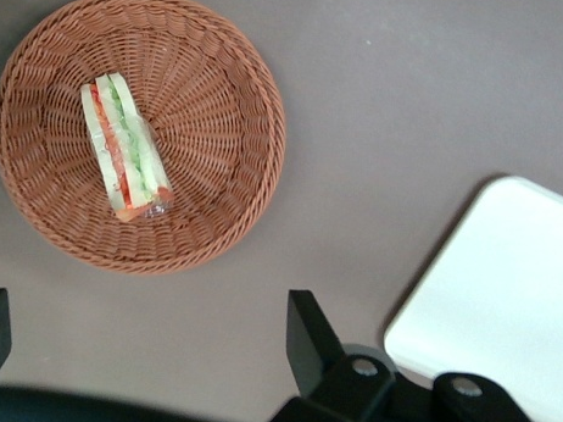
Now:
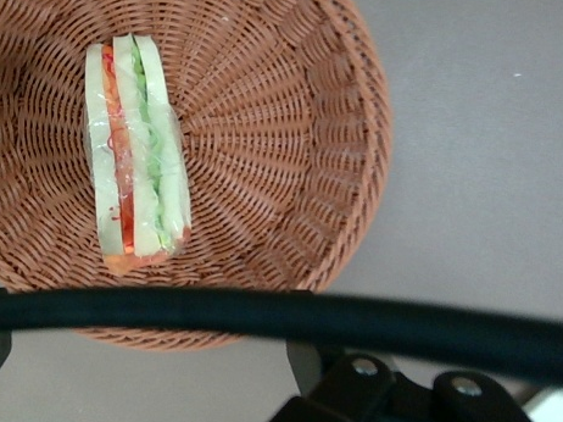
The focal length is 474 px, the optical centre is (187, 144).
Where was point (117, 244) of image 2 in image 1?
[121, 204]
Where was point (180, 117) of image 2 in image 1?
[150, 119]
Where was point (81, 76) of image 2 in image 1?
[80, 106]
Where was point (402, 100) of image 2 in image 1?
[296, 75]
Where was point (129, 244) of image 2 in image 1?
[129, 203]
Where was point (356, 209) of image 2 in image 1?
[270, 155]
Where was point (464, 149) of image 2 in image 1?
[346, 99]
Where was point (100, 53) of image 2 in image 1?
[89, 90]
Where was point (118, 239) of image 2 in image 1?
[122, 201]
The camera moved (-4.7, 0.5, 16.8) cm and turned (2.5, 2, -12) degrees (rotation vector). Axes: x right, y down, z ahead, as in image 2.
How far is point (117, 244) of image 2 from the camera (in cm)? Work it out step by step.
Same point in image 1: (121, 204)
Lens distortion: small
Corrected for the turn = (121, 204) rotated by (-2.5, -2, 12) degrees = (90, 208)
Disparity in y = 208 − 244 = -36 px
Pixels from centre = 208 − 144 = 64 px
Depth = (focal length × move down − pixels from centre × move ahead) / disparity = (474 × 0.5 − 64 × 16.8) / (-36) = (237 − 1075.2) / (-36) = -838.2 / (-36) = 23.3 cm
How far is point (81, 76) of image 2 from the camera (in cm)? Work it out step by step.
Same point in image 1: (80, 106)
Lens distortion: small
Corrected for the turn = (80, 106) rotated by (-2.5, -2, 12) degrees = (71, 103)
Disparity in y = 103 − 76 = 27 px
Pixels from centre = 103 − 144 = -41 px
Depth = (focal length × move down − pixels from centre × move ahead) / disparity = (474 × 0.5 − (-41) × 16.8) / 27 = (237 − (-688.8)) / 27 = 925.8 / 27 = 34.3 cm
